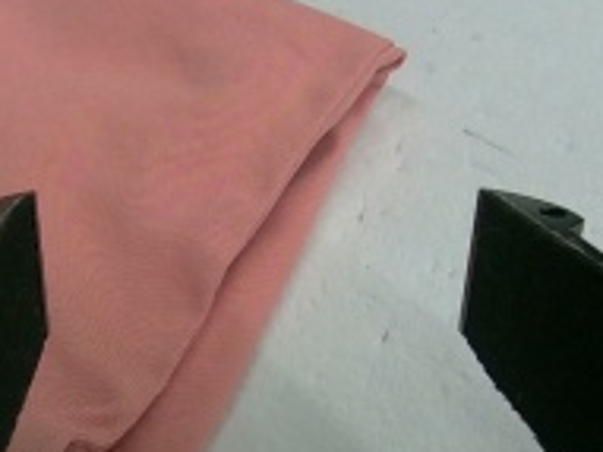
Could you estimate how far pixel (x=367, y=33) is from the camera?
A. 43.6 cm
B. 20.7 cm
B
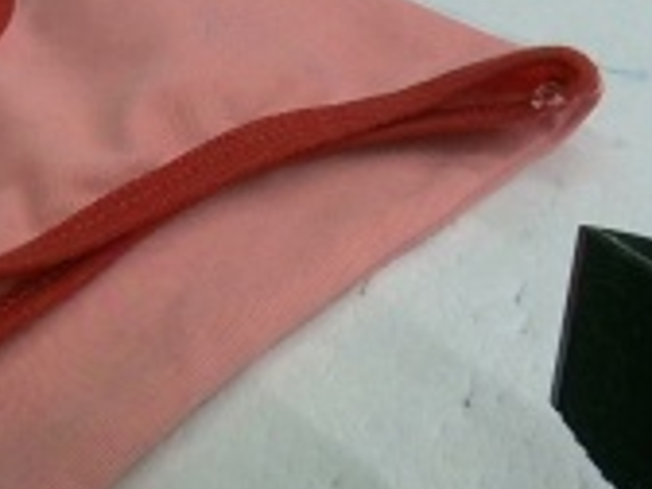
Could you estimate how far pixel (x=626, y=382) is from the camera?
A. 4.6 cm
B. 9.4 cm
B
